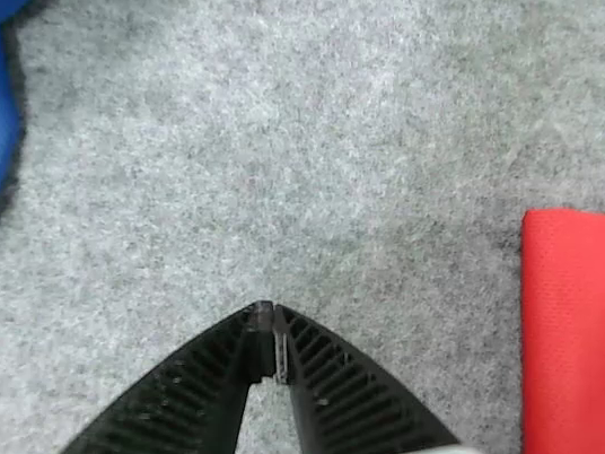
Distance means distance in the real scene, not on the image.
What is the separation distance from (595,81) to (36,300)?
0.178 m

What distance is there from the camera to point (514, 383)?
0.504 feet

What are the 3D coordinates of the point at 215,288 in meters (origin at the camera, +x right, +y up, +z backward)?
(-0.025, -0.017, -0.145)

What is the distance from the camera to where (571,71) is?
16.2 cm

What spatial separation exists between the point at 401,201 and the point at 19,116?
11.1 centimetres

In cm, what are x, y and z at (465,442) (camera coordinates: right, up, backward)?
(4.7, -6.3, -15.1)

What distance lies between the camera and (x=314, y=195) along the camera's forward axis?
15.0 centimetres

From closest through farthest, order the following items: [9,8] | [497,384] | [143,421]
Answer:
[143,421] → [9,8] → [497,384]

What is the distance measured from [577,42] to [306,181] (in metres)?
0.096

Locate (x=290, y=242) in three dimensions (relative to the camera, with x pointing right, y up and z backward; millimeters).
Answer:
(-3, -4, -148)

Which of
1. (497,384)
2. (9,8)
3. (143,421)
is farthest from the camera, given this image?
(497,384)

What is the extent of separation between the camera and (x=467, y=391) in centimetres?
15.2

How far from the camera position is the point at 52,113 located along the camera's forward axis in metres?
0.143

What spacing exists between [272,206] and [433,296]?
0.179 feet

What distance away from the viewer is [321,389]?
3.84 inches

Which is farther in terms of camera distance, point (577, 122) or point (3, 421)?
point (577, 122)

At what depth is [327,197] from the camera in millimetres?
150

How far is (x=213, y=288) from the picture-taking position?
0.145m

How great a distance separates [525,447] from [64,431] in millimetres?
127

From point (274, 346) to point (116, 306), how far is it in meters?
0.049

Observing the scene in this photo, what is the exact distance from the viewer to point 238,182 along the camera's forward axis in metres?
0.147

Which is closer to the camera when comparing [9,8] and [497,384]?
[9,8]
